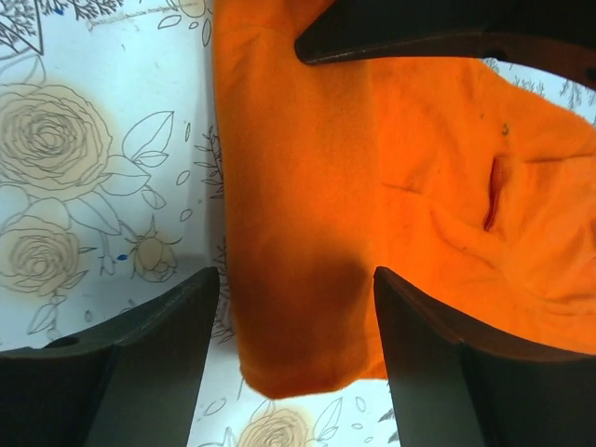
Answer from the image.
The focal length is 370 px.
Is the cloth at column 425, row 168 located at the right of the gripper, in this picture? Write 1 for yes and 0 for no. 1
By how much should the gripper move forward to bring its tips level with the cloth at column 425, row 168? 8.3cm
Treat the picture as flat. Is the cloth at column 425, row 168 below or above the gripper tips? above
